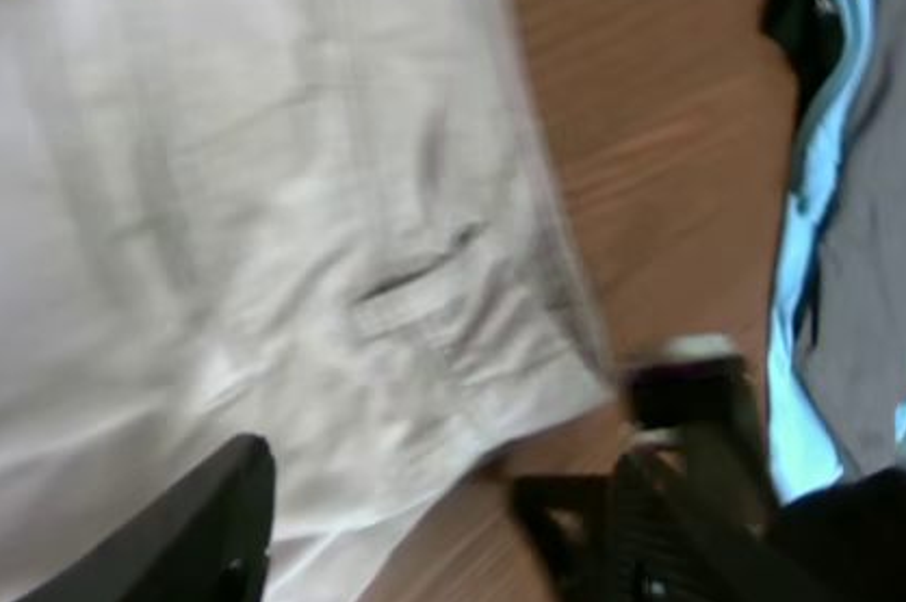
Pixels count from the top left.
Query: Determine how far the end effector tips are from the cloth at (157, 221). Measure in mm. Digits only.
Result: 152
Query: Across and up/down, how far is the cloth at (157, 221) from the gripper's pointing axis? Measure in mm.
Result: left: 88, down: 22
